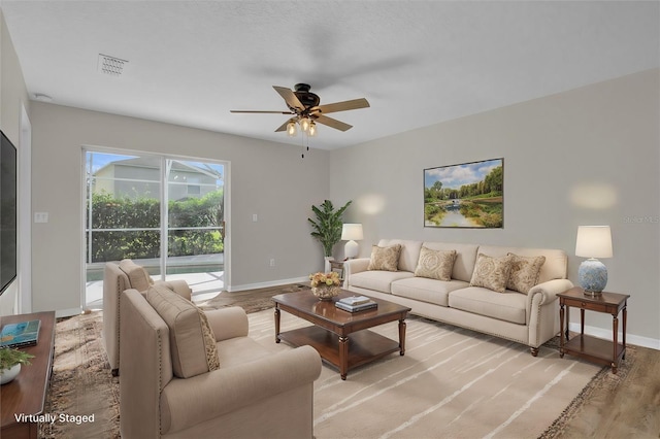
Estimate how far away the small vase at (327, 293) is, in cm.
332.2
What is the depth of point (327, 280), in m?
3.31
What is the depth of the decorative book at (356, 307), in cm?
304.3
